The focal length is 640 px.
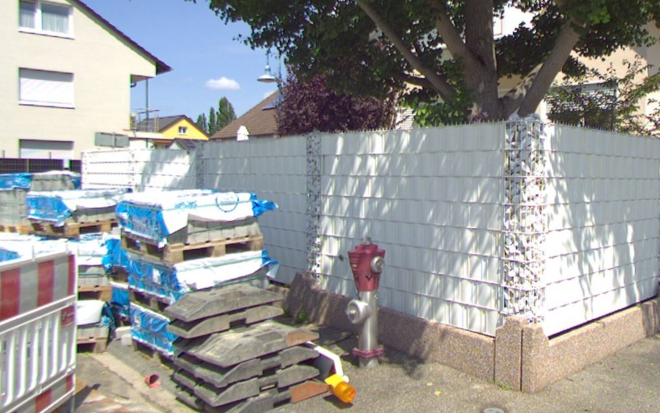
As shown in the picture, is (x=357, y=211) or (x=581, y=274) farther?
(x=357, y=211)

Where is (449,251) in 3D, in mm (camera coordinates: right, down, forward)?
(1007, 368, 5293)

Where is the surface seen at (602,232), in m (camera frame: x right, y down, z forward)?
(2.44, 0.23, 5.46)

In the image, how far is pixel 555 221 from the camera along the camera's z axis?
4.86 meters

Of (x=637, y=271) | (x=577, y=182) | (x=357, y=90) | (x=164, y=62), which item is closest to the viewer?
(x=577, y=182)

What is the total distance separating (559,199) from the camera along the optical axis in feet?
16.0

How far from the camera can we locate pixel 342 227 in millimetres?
6532

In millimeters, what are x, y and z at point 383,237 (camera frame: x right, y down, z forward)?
(517, 281, 5999)

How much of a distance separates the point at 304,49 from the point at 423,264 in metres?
3.58

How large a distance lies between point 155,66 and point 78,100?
3906 mm

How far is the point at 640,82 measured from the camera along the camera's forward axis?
10.7m

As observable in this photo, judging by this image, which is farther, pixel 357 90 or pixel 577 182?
pixel 357 90

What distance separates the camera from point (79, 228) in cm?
815

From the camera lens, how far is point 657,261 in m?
6.35

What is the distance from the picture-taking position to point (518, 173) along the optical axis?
4649 mm

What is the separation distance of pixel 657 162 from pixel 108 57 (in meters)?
26.8

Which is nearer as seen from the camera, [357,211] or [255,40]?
[357,211]

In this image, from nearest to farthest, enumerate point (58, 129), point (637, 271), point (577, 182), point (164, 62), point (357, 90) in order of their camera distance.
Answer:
point (577, 182) → point (637, 271) → point (357, 90) → point (58, 129) → point (164, 62)

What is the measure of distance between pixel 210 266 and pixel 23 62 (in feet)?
83.1

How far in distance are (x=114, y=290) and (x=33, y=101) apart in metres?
23.5

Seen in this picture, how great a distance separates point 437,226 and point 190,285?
6.70 feet

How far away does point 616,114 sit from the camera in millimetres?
11102

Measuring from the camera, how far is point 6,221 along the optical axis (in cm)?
939
